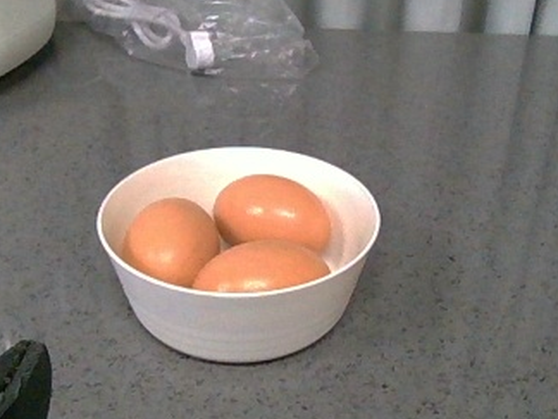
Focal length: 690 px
What's the spatial distance between the egg at (271, 211) and the spot at (235, 316) in millimetres?

71 millimeters

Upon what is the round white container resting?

A speckled grey surface.

The spot at pixel (4, 61) — depth in millimetres?

509 millimeters

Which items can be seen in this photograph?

A white bowl, brown eggs, a clear plastic bag with a white cable, part of a pale rounded object and part of a black object are visible on a speckled grey surface.

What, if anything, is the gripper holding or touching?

Nothing visible.

